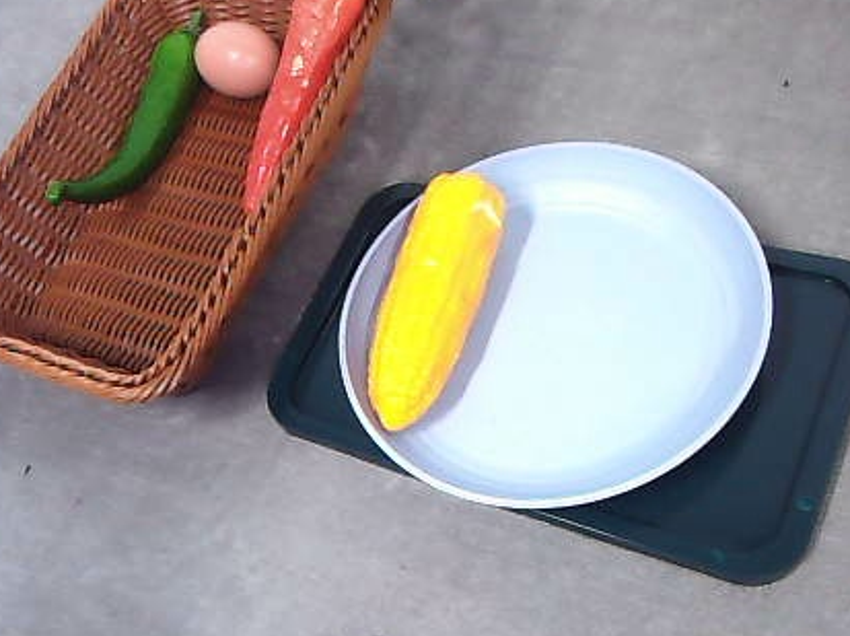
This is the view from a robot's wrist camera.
Say the depth of the brown wicker basket.
A) 379mm
B) 563mm
C) 255mm
B
What's the straight distance from the green pepper seen at (x=143, y=122) over to the carrot seen at (x=301, y=66)?
A) 211mm
B) 114mm
B
Judging by the image, how wide do you think the yellow-orange corn is?
A) 45mm
B) 30mm
A
